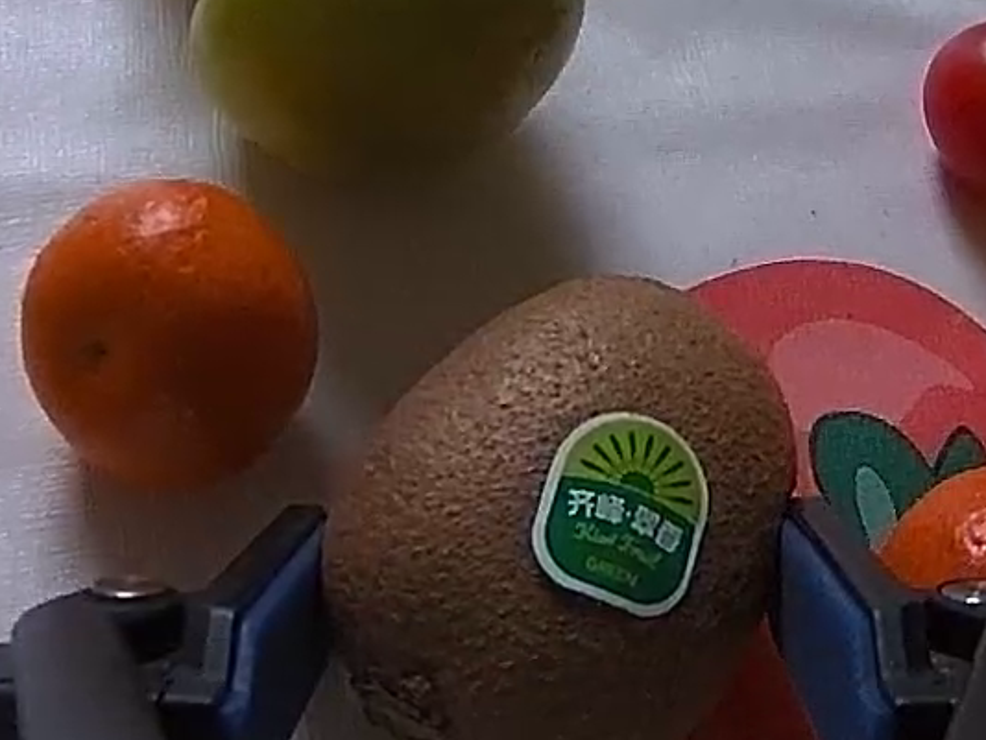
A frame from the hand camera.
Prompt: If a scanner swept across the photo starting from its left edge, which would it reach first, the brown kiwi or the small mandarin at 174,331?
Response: the small mandarin

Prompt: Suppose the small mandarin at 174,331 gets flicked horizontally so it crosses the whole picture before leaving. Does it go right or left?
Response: right

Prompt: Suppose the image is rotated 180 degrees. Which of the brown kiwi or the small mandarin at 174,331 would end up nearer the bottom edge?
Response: the small mandarin

